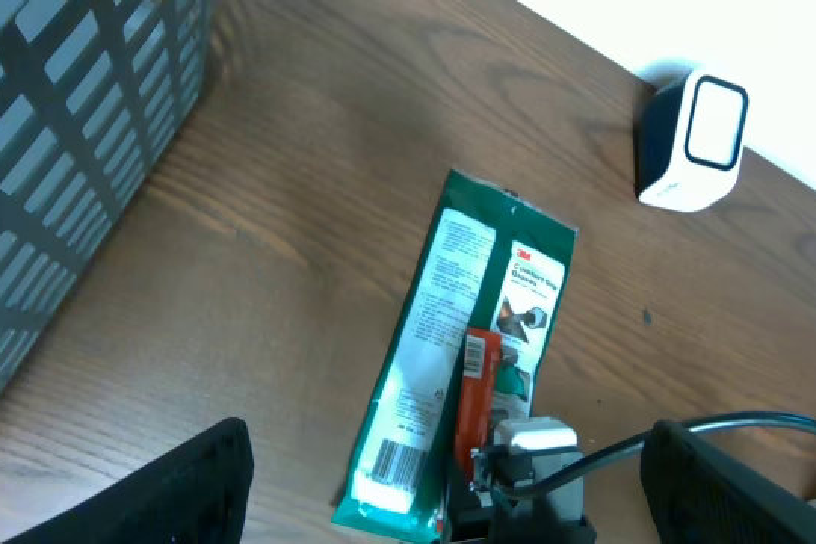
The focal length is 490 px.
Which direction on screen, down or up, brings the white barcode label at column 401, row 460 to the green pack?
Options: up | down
up
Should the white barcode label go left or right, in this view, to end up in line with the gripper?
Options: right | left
right
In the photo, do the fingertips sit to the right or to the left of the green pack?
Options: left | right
left
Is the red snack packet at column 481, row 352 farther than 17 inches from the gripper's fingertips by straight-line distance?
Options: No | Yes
No
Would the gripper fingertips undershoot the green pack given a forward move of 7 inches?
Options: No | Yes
Yes
